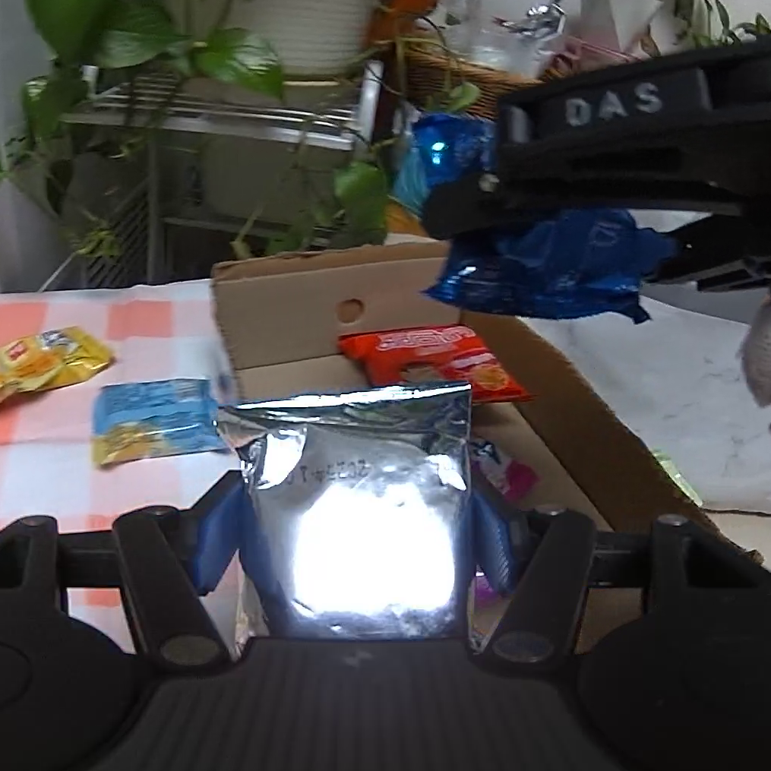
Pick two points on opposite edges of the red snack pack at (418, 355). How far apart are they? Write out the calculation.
Real size ≈ 11.4 cm
Endpoints: (338, 342), (503, 369)
Size in the image = √((503 − 338)² + (369 − 342)²) = 167 px
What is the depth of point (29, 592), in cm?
6.5
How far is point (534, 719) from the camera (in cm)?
4.7
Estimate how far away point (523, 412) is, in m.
0.375
